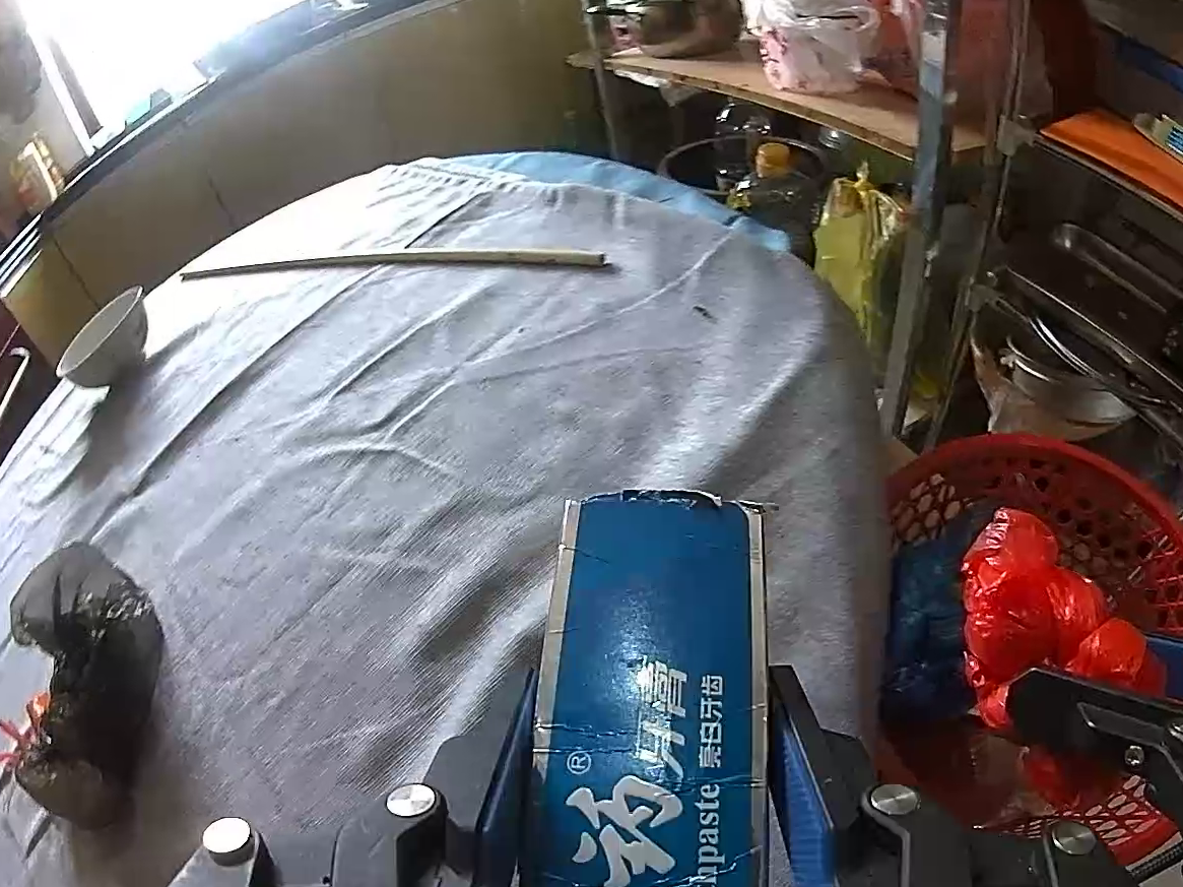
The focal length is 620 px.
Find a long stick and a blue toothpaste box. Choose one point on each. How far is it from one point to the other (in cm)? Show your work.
Long stick: pixel (399, 258), depth ≈ 41.6 cm
Blue toothpaste box: pixel (656, 698), depth ≈ 10.1 cm
Offset across the image ≈ 29.5 cm
Depth offset = 41.6 - 10.1 = 31.5 cm
Straight-line distance = sqrt(offset across the image^2 + depth offset^2) = sqrt(29.5^2 + 31.5^2) = 43.2 cm
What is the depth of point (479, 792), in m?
0.08
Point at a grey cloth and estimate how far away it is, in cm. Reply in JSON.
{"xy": [401, 435], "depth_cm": 30.4}
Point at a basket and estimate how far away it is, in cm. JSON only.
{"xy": [1102, 488], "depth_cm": 29.6}
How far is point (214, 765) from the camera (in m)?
0.21
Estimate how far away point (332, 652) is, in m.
0.24
